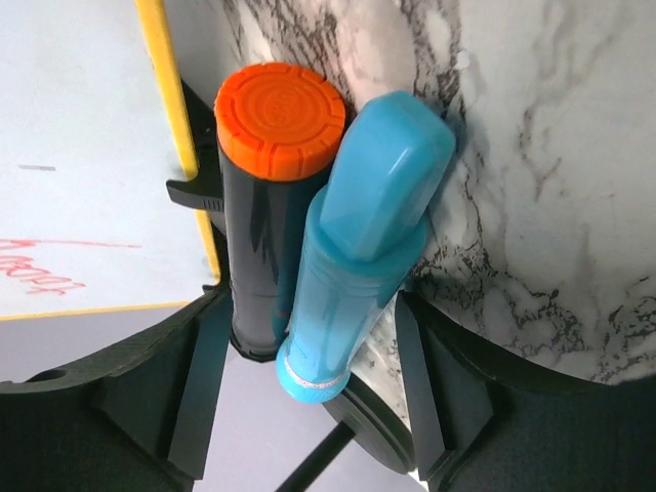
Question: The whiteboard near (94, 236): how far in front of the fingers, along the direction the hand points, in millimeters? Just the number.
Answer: 60

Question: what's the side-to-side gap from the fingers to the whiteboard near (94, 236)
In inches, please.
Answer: left 4.6

